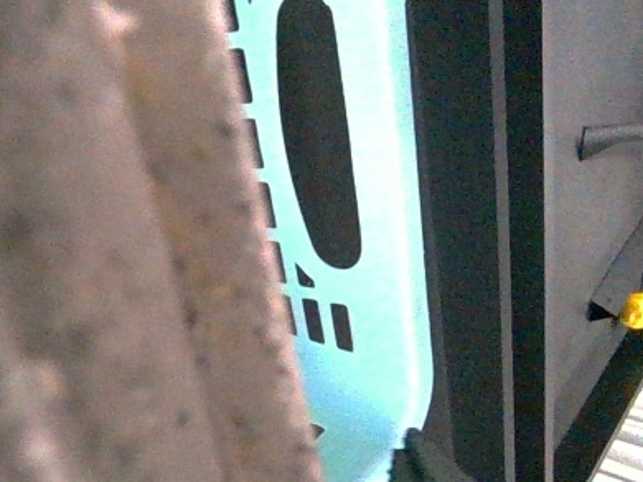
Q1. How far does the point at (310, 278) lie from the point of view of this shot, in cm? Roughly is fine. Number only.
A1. 30

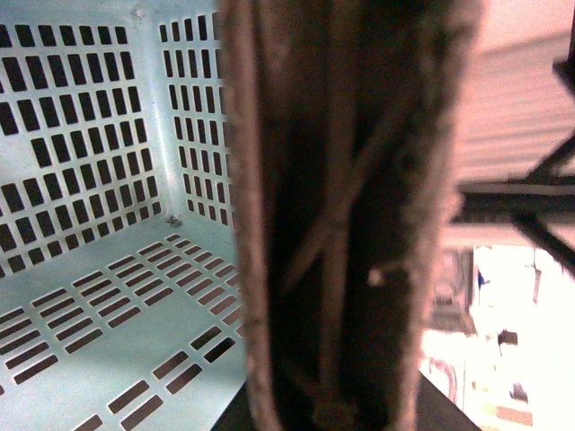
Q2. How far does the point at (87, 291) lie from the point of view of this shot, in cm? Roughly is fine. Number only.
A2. 28

